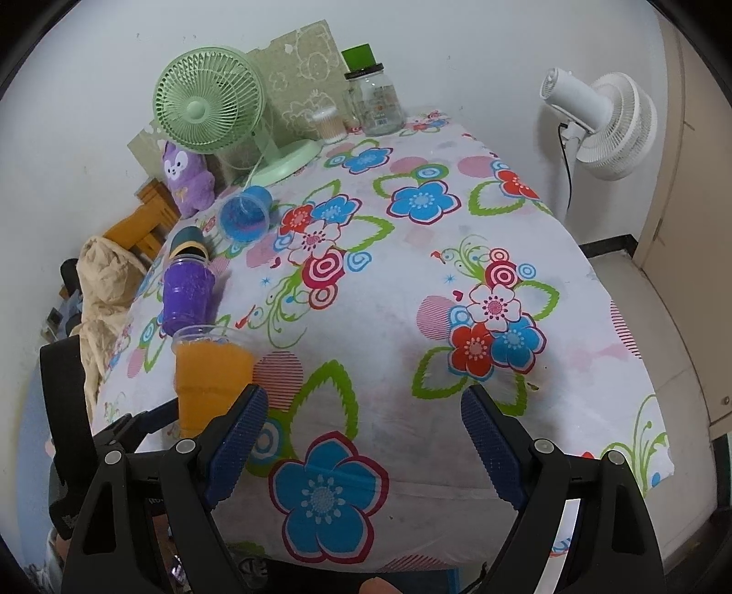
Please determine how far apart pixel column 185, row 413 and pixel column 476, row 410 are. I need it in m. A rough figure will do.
0.20m

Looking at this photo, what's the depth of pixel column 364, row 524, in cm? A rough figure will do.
14cm

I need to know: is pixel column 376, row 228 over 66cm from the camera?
no

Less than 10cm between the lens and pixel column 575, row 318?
no

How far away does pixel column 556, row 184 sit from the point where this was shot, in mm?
655mm

